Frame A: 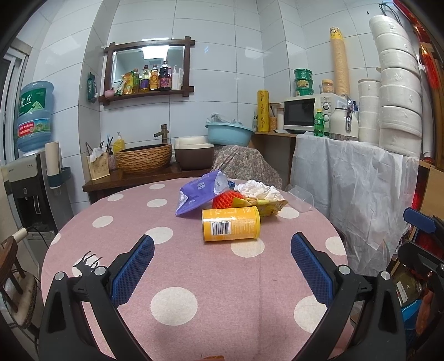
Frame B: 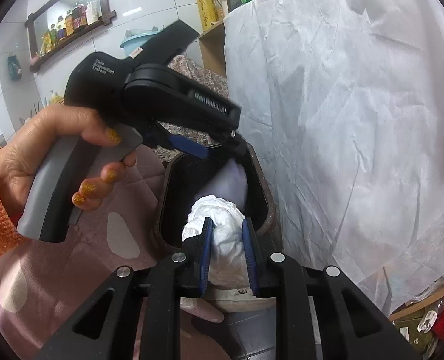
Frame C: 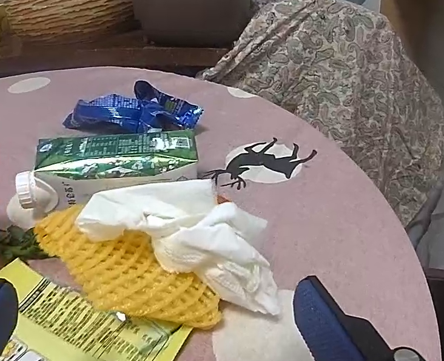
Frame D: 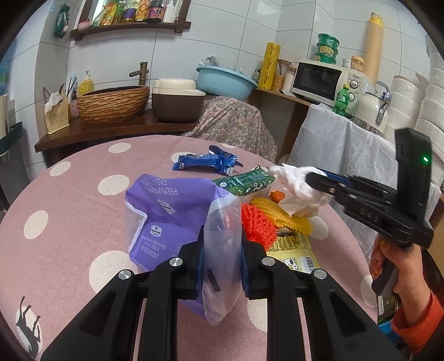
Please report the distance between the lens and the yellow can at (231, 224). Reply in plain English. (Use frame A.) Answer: As far as I can tell, the yellow can at (231, 224) is 12.4 inches from the camera.
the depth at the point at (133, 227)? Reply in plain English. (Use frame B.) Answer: The estimated depth of the point at (133, 227) from the camera is 9.9 inches.
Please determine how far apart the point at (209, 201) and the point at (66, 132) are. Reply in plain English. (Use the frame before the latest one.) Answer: The direct distance between the point at (209, 201) and the point at (66, 132) works out to 10.5 inches.
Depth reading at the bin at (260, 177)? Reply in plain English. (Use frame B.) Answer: From the lens, the bin at (260, 177) is about 13.3 inches away.
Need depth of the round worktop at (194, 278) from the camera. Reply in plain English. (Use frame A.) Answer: The camera sees the round worktop at (194, 278) at a depth of 9.7 inches.
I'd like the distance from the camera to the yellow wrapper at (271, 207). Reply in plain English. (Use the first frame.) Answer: The depth of the yellow wrapper at (271, 207) is 15.2 inches.
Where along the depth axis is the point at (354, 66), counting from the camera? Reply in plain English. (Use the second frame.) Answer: The estimated depth of the point at (354, 66) from the camera is 5.1 inches.
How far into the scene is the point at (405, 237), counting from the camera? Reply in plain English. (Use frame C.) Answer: Seen from the camera, the point at (405, 237) lies at a depth of 10.3 inches.
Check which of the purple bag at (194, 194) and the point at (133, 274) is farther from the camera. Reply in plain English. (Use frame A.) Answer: Between the purple bag at (194, 194) and the point at (133, 274), the greater distance from the camera belongs to the purple bag at (194, 194).
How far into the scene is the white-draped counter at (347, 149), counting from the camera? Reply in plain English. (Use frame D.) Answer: In camera coordinates, the white-draped counter at (347, 149) has a depth of 22.0 inches.
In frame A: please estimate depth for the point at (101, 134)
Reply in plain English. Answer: The range from the camera to the point at (101, 134) is 41.9 inches.
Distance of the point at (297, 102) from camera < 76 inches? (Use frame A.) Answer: yes
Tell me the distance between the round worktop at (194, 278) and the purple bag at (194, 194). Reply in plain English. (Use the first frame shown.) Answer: In the real scene, the round worktop at (194, 278) and the purple bag at (194, 194) are separated by 9.4 inches, point to point.
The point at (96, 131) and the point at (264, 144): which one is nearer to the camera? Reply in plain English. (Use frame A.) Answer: Of the point at (96, 131) and the point at (264, 144), the camera is closer to the point at (96, 131).
